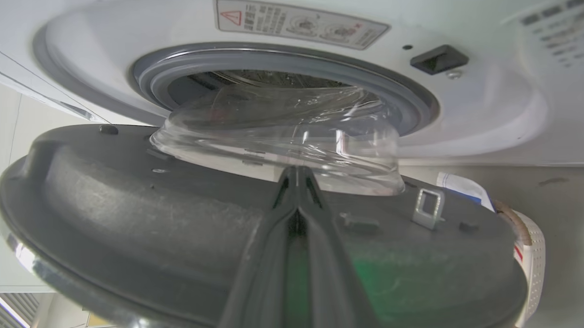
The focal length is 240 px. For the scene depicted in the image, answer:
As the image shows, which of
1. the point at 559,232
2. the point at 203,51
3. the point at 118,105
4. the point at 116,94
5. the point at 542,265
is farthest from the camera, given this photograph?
the point at 559,232

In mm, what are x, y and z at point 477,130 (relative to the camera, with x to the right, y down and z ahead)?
(199, -36, 251)

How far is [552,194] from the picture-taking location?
16.16 inches

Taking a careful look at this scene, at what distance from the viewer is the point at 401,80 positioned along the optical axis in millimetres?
164

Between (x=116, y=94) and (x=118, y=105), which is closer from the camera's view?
(x=116, y=94)

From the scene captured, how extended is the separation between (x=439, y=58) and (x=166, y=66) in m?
0.177

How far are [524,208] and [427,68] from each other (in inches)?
19.54

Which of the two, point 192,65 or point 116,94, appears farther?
point 116,94

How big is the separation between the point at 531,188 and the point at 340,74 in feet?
1.715

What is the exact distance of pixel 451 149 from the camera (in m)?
0.341

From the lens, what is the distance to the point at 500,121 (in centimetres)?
20.7

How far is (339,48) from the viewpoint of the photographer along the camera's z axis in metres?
0.133

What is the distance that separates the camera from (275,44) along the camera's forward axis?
137 mm

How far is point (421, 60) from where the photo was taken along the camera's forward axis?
0.131 metres

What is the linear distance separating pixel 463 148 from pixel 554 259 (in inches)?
12.20

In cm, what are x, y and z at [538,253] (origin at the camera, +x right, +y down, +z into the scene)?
(37.7, 13.8, 34.8)

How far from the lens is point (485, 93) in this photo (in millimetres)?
159
